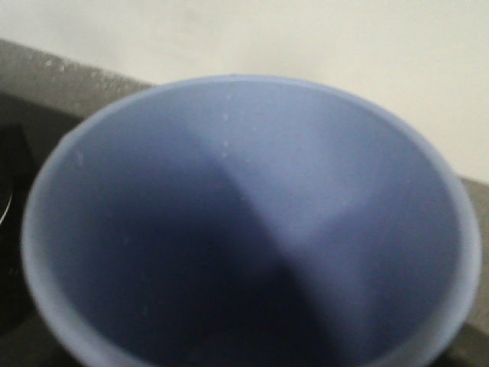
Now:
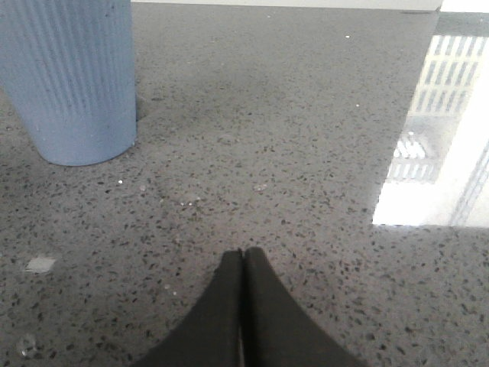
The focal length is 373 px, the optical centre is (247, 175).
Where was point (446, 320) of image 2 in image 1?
out of view
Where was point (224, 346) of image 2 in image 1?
on the gripper
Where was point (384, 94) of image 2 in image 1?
out of view
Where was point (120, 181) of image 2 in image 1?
out of view
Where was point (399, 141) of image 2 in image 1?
out of view
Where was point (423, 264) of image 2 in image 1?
out of view
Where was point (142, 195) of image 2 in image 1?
out of view
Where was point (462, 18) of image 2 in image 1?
out of view
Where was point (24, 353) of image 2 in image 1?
out of view
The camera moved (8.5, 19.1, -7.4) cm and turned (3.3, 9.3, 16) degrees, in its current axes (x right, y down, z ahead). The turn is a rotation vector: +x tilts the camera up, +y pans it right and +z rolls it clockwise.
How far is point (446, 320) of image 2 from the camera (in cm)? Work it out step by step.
Match in image 1: out of view, so can't triangulate
Depth by eye ≈ 14.0 cm
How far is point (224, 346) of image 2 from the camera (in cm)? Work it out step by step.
Match in image 1: it moves with the camera, so can't triangulate
Depth by eye ≈ 6.2 cm
